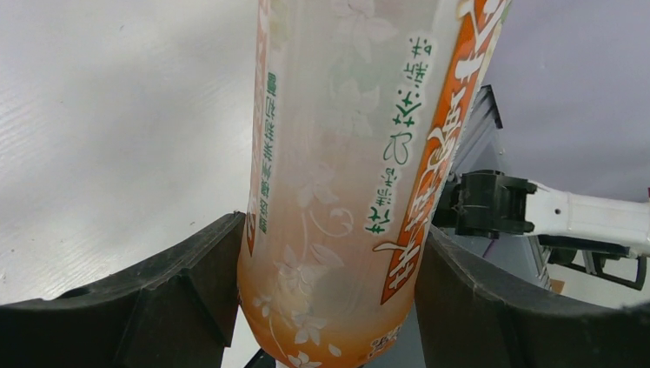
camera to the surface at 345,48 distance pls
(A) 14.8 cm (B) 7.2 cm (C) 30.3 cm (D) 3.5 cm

B

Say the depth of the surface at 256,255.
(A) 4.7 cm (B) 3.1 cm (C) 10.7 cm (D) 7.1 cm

C

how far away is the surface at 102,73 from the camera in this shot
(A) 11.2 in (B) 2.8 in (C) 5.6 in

A

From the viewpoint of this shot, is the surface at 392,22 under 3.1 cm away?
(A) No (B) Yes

A

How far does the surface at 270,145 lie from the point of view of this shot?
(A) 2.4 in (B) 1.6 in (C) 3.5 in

C

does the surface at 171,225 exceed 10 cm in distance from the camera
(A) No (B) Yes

B

